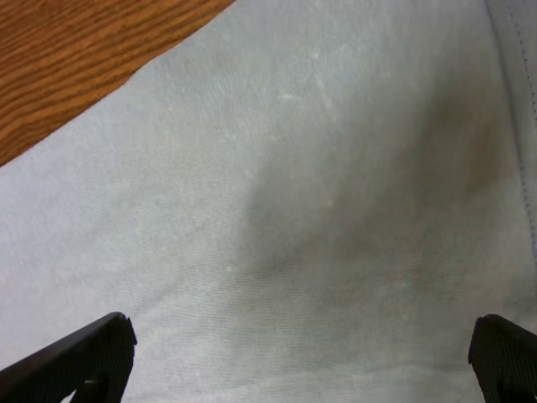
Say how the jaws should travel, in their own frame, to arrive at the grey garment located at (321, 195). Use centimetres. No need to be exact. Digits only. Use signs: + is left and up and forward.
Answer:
-1, 1, 6
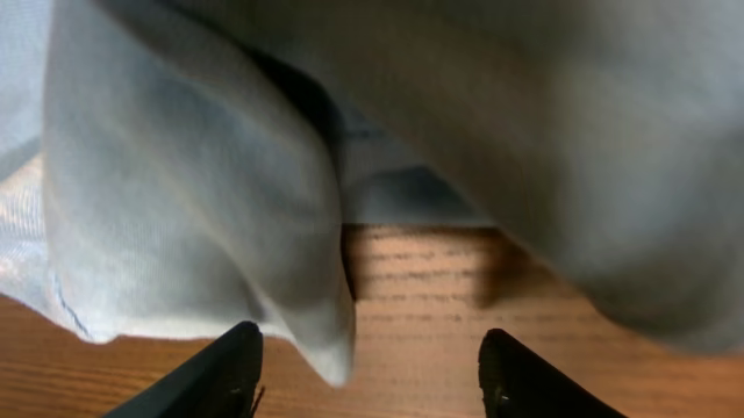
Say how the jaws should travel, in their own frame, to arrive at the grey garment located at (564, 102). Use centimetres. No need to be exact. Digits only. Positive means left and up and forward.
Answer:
-4, 6, 1
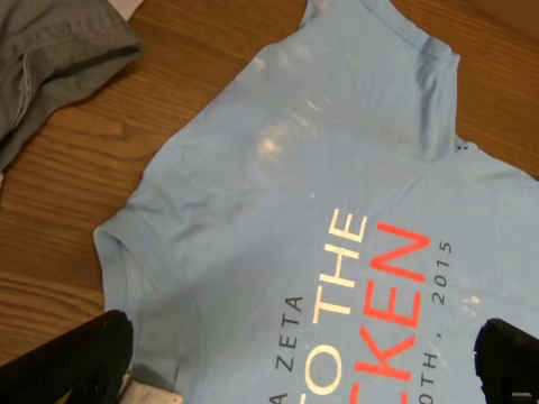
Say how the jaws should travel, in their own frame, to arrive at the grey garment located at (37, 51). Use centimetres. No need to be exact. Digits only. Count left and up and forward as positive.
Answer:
16, 6, 16
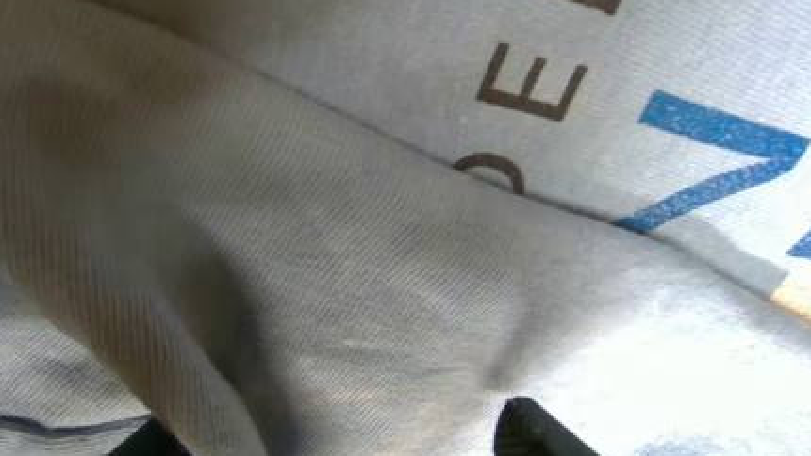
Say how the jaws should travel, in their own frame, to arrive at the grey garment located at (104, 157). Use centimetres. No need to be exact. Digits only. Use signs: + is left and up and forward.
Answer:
3, 4, 0
